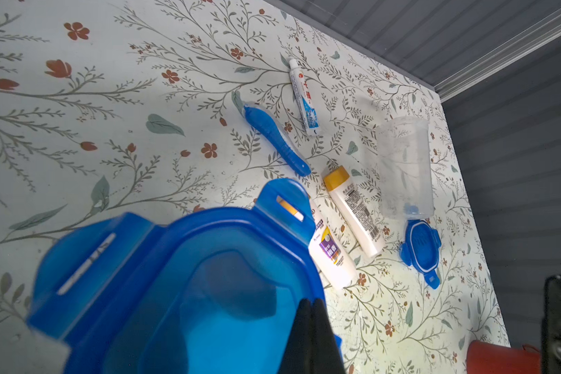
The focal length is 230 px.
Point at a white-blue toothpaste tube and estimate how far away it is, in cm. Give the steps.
Position in the image: (304, 99)
Edge pixels: (291, 57), (314, 135)
Size in pixels = √((314 − 291)² + (135 − 57)²) = 81 px
True size ≈ 10.6 cm
Distance from the camera = focal length × true size ÷ size in pixels = 230 × 10.6 ÷ 81 = 30.1 cm
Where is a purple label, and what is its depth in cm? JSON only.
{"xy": [331, 255], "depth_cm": 25.8}
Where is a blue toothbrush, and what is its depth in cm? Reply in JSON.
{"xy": [278, 141], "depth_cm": 27.4}
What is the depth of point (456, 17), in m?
0.465
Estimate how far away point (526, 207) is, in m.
0.519
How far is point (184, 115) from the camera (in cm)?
23.2
